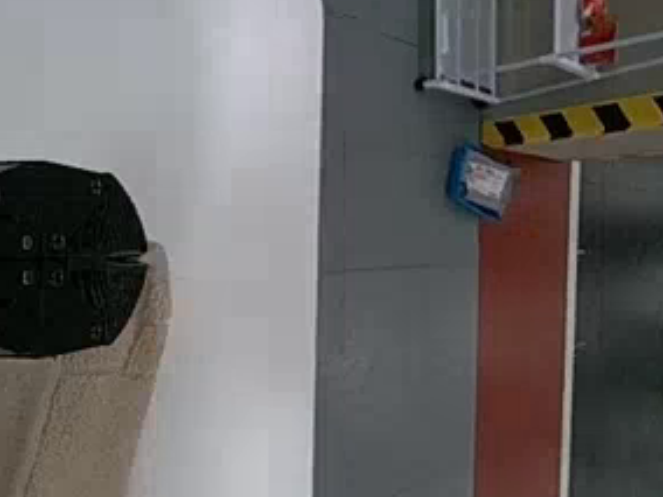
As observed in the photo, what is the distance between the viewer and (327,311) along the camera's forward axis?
1594 millimetres

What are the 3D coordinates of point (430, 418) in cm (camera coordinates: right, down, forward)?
(38.2, 66.1, 195.5)

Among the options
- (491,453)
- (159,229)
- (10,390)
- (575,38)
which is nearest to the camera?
(10,390)

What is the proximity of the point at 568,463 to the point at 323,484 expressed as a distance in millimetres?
1874

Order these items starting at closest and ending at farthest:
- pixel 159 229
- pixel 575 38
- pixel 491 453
pixel 159 229 → pixel 575 38 → pixel 491 453

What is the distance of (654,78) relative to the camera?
5.342ft

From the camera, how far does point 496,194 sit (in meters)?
1.971

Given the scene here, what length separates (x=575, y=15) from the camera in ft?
5.146

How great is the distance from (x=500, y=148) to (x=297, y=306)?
1858 mm

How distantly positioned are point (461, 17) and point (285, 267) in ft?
5.630

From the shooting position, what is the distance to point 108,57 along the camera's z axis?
0.383 meters

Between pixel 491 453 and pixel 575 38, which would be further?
pixel 491 453

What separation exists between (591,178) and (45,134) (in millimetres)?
3039

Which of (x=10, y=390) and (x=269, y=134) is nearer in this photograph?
(x=10, y=390)

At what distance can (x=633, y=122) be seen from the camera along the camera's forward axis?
67.35 inches

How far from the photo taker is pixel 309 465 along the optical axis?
1.689 feet

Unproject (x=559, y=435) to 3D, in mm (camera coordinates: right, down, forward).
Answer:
(1220, 1006, 2721)

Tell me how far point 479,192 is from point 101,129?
1.748 meters

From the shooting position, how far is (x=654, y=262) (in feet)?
11.986

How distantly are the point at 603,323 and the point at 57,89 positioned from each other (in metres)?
3.310

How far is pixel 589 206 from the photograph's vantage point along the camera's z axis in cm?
286.4

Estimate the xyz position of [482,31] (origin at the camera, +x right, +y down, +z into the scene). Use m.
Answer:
(0.577, -0.836, 1.974)
